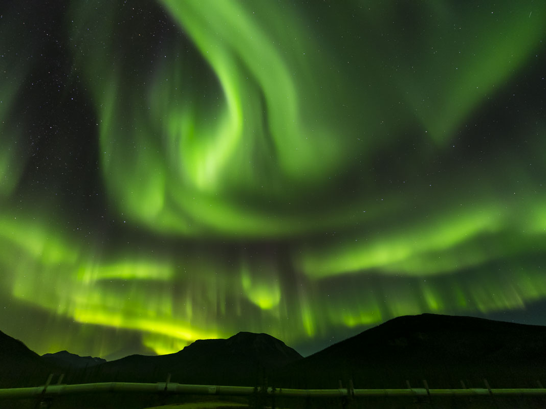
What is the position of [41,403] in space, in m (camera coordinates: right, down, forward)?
(-11.59, 10.11, 14.27)

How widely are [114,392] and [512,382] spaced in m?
57.5

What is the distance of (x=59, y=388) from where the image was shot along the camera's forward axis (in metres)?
14.7

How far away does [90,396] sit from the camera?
216ft

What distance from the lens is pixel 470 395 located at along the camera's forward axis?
20481 mm

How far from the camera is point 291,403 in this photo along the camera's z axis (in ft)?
204

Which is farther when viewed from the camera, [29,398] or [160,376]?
[160,376]

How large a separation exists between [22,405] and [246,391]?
79488 millimetres

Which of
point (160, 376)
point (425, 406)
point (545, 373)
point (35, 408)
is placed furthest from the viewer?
point (545, 373)

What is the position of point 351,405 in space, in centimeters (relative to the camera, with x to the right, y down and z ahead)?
(1297, 3411, 4907)

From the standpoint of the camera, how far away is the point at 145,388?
16.0 metres

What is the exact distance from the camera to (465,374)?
68.5m

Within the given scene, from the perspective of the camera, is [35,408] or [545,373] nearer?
[35,408]

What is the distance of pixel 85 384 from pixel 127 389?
2.17m

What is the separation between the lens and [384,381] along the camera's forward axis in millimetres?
65806

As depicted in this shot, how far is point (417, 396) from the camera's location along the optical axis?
1986 cm

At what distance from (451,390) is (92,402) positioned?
79109 millimetres

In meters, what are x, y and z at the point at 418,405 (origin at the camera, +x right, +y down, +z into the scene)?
(11.10, 15.64, 22.69)

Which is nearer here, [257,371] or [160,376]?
[257,371]

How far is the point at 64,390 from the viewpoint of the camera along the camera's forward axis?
1467 centimetres

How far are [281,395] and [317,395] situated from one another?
8.74 ft

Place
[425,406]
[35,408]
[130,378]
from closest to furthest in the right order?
[35,408] → [425,406] → [130,378]

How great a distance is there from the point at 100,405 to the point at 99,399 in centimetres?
527
